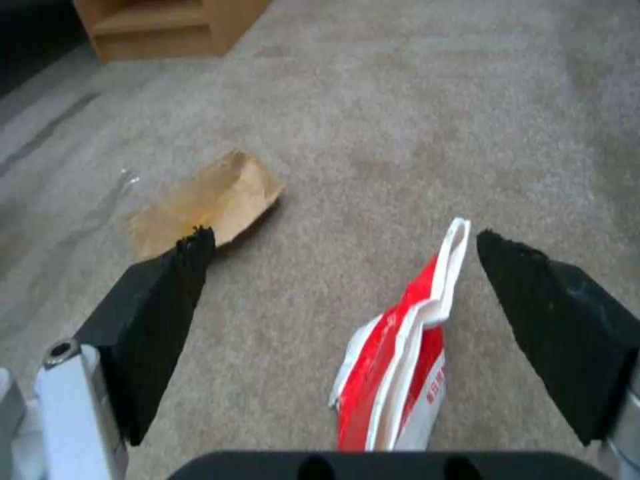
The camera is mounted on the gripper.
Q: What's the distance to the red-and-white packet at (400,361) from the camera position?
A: 18.6 centimetres.
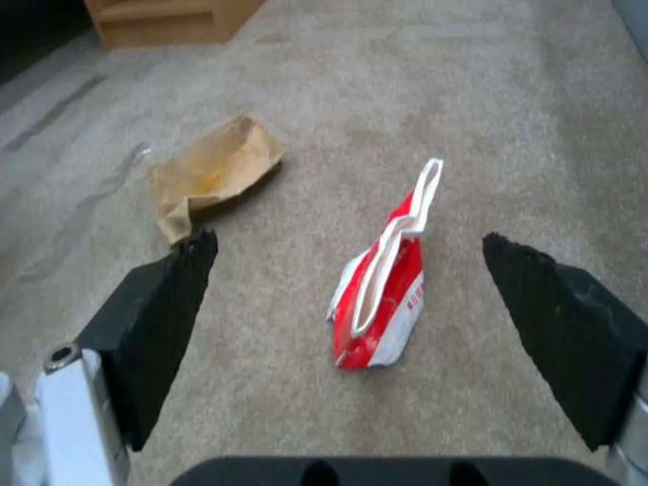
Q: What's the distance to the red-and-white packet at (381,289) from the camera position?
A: 22.6 centimetres.
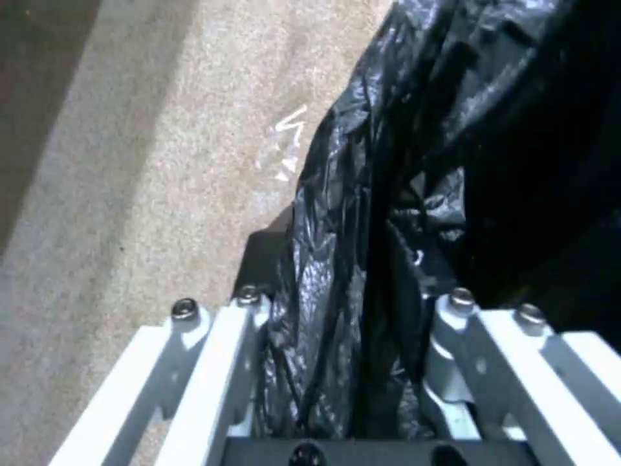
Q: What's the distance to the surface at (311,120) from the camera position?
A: 36.1 centimetres.
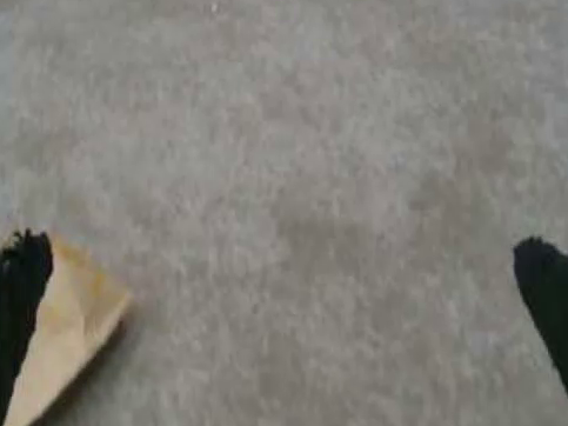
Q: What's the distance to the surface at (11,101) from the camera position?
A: 51.3 centimetres.
